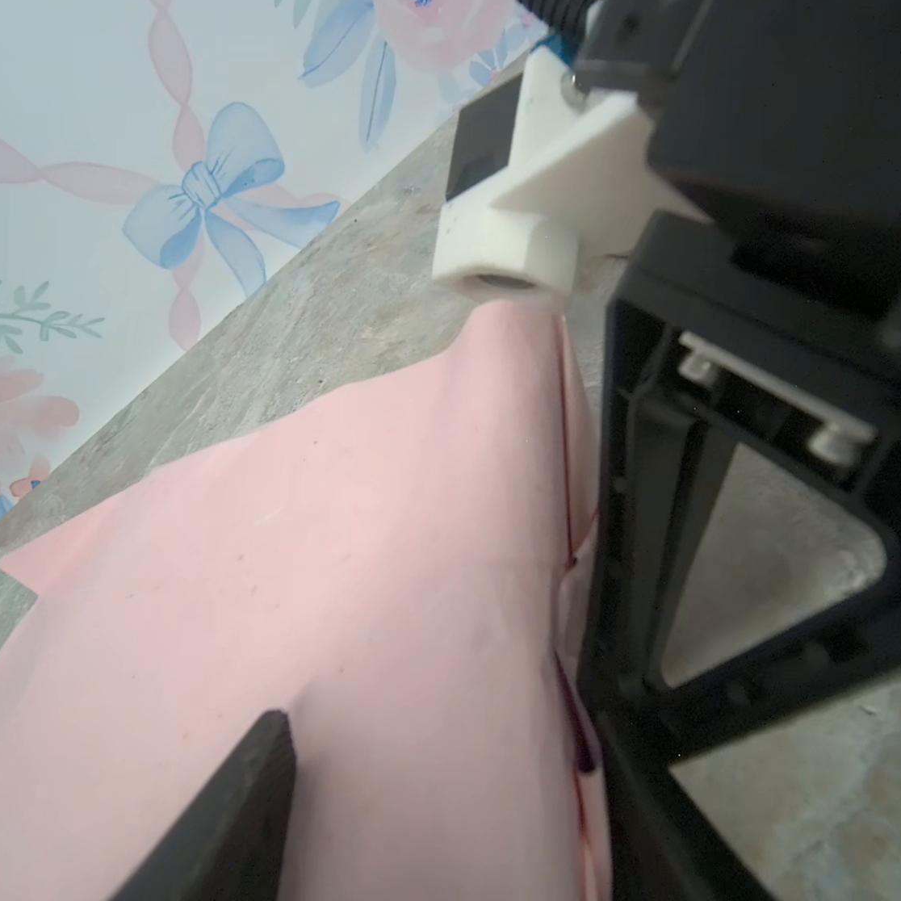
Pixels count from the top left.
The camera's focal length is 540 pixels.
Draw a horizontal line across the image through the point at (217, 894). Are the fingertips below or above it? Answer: In the image, the fingertips are above the point at (217, 894).
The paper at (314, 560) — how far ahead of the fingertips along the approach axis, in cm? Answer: Estimated 3.1 cm.
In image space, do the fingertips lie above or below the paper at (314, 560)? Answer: The fingertips appear below the paper at (314, 560) in the frame.
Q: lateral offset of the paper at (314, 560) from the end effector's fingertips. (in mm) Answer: It comes to 30 mm left.
